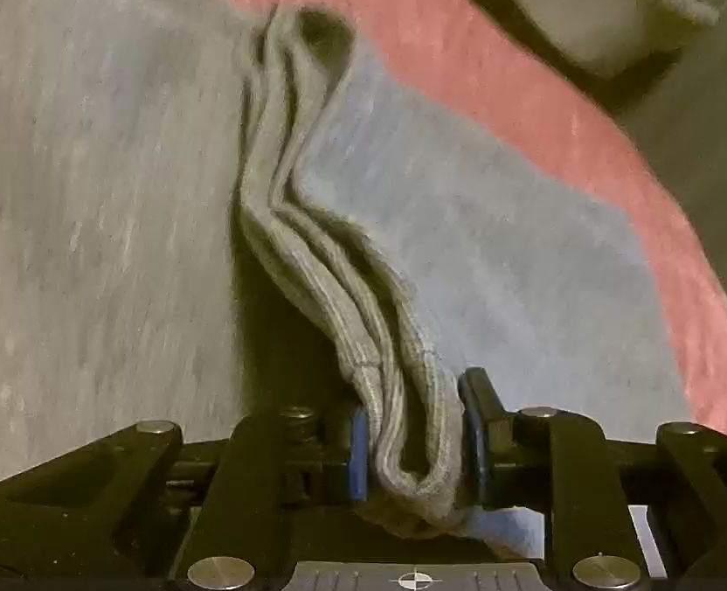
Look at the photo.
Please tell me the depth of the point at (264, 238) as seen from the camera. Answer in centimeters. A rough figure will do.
Roughly 19 centimeters.

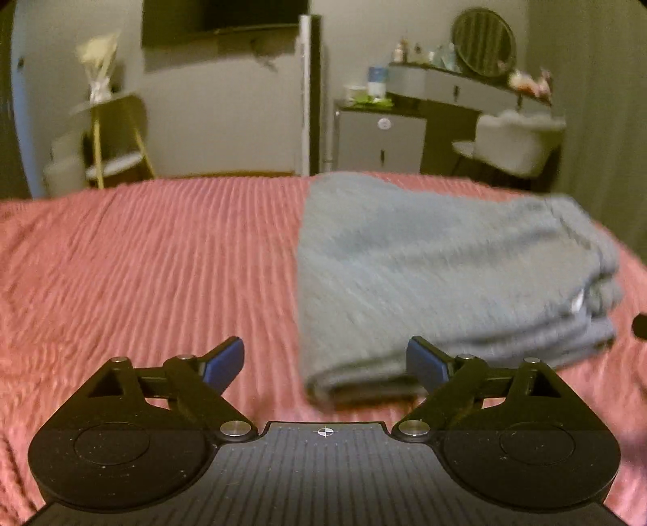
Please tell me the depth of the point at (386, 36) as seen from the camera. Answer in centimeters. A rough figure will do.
Roughly 126 centimeters.

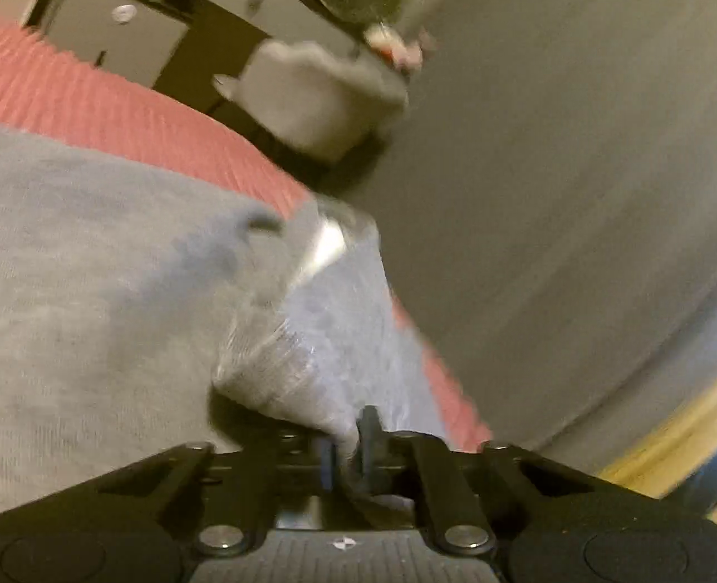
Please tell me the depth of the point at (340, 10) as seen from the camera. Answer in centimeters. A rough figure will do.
Roughly 142 centimeters.

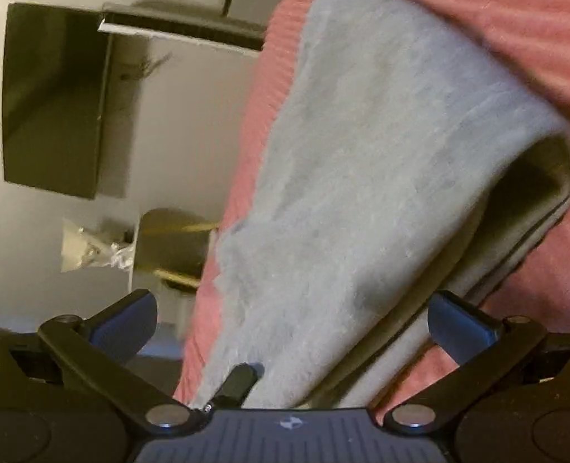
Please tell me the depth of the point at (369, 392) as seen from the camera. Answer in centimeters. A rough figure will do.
Roughly 18 centimeters.

